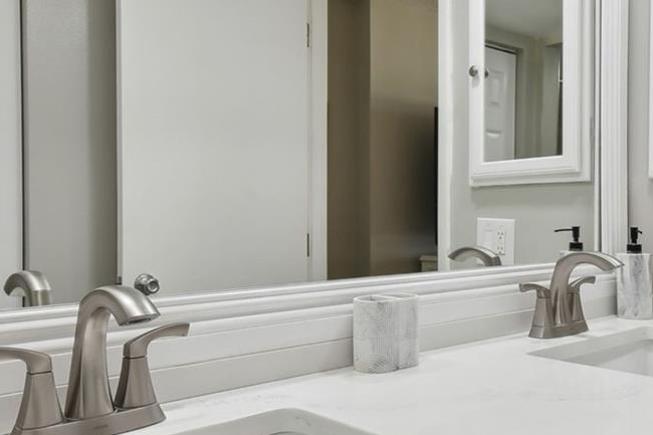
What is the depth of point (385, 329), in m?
1.091
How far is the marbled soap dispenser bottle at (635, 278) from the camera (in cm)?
160.1
